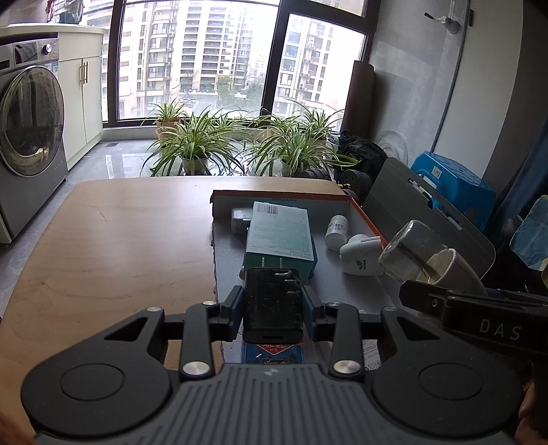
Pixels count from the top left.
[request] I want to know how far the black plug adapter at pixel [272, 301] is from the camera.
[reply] 5.3 inches
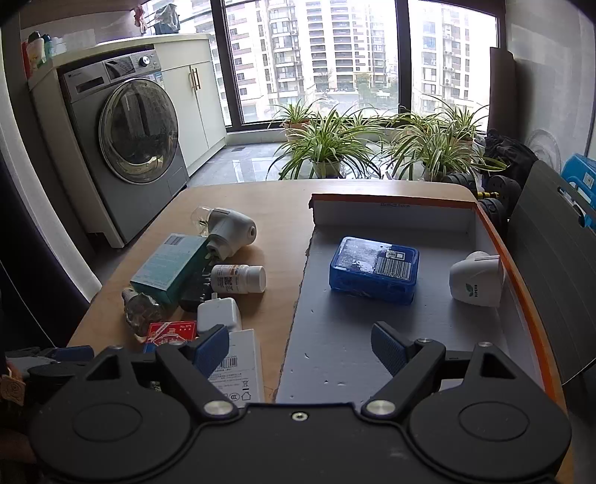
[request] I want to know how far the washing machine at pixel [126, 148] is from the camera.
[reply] 34.8 inches
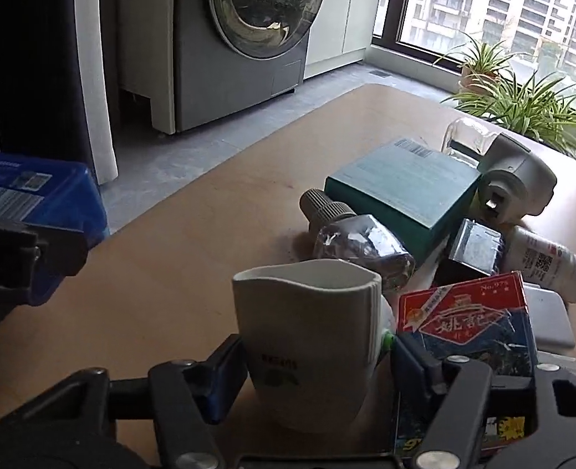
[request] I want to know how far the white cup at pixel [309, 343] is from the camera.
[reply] 4.3 inches
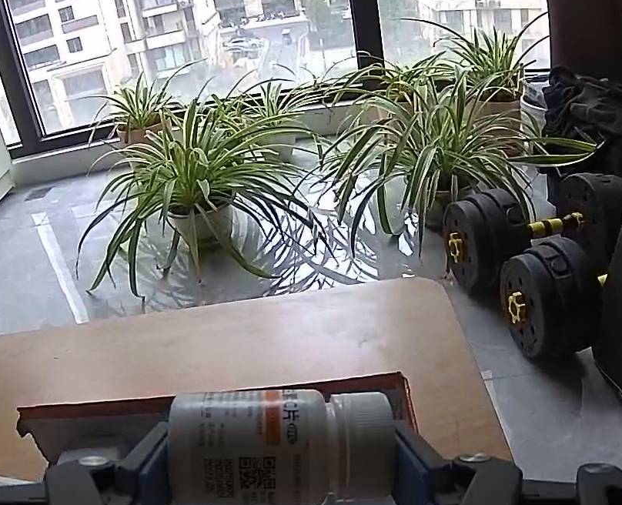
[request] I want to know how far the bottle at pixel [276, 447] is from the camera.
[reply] 4.4 inches
